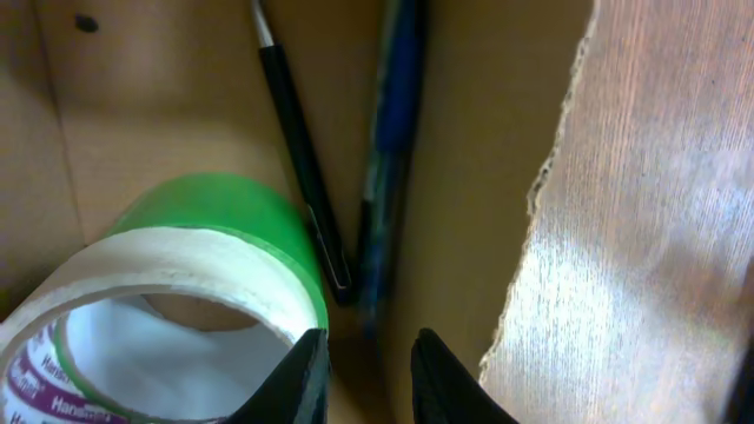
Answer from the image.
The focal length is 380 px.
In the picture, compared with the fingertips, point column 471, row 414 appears lower.
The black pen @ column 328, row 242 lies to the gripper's left.
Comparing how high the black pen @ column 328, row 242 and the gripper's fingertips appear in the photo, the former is higher.
